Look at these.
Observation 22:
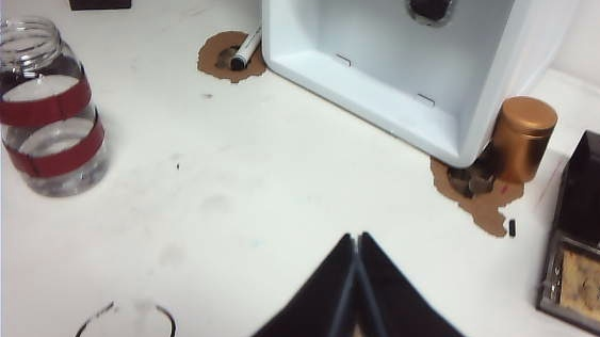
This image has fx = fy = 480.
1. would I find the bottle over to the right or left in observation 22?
left
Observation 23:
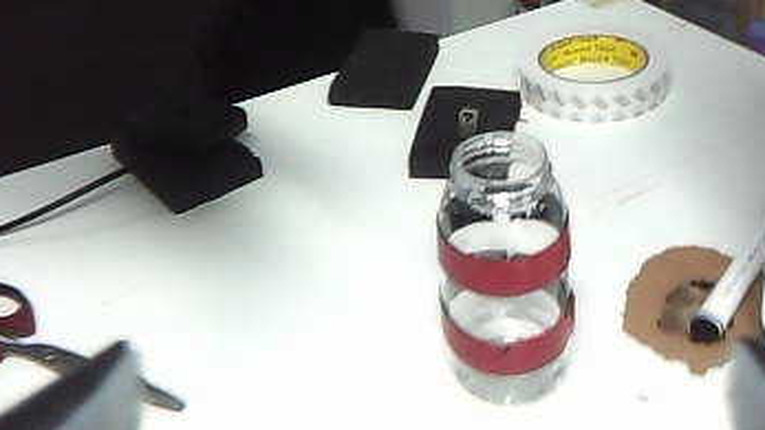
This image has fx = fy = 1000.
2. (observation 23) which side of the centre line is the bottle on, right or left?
right
